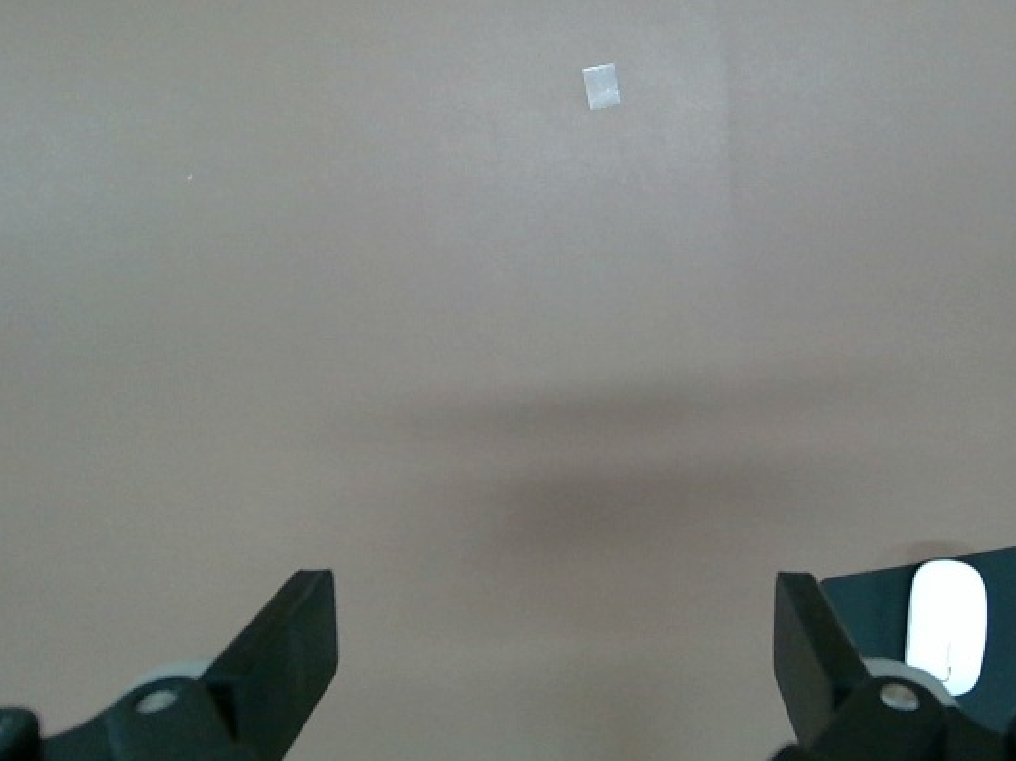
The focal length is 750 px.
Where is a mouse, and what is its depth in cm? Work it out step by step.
Location: (949, 615)
Edge pixels: (909, 624), (985, 631)
Apparent size = √((985 − 909)² + (631 − 624)²) = 76 px
Actual size ≈ 5.7 cm
Distance = focal length × actual size ÷ apparent size = 750 × 5.7 ÷ 76 = 56.2 cm
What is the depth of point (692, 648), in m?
0.602
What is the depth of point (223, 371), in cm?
58.9
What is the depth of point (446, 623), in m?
0.611
